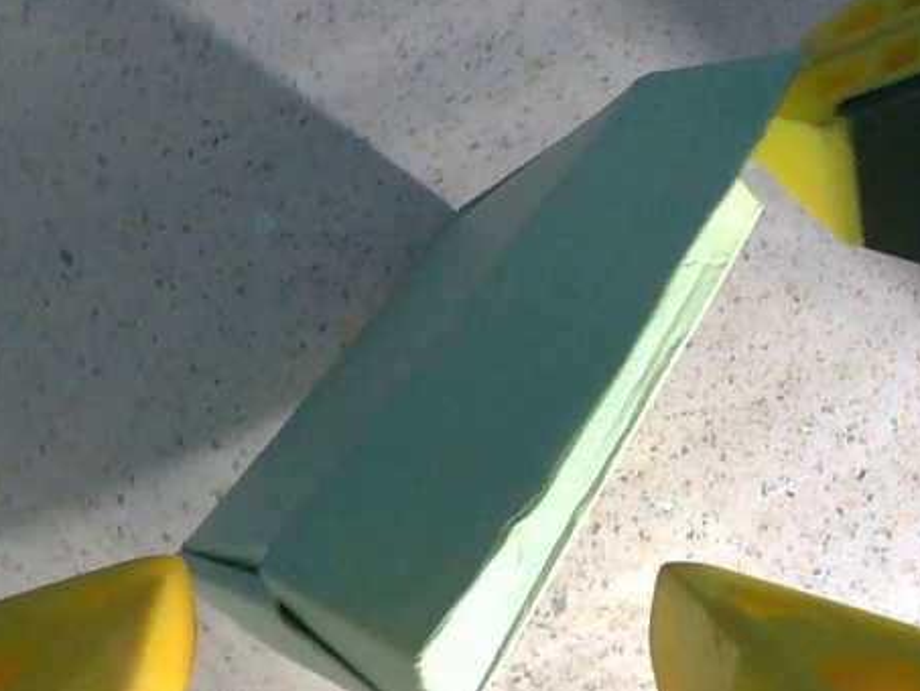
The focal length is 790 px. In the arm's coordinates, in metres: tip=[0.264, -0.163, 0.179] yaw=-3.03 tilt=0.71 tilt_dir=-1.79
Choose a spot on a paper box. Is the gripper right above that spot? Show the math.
Paper box: pixel (384, 547)
Going straight down, the gripper lands at: (373, 575)
Gap right in the picture ≈ 0.002 m
Gap up in the picture ≈ 0.004 m
Picture right, in the arm's axes = (cos(yaw), sin(yaw)) = (cos(-3.03), sin(-3.03)) = (-0.994, -0.111)
Picture up, in the arm's axes = (-sin(yaw), cos(yaw)) = (0.111, -0.994)
Move = gap right · picture right + gap up · picture up = 0.002 · (-0.994, -0.111) + 0.004 · (0.111, -0.994) = (-0.002, -0.004) m
Goal = tip + move = (0.264, -0.163) + (-0.002, -0.004) = (0.262, -0.167) m
Length of the move = √((-0.002)² + (-0.004)²) = 0.004 m
Lined up (within 0.02 m)? 0.004 < 0.02, so yes
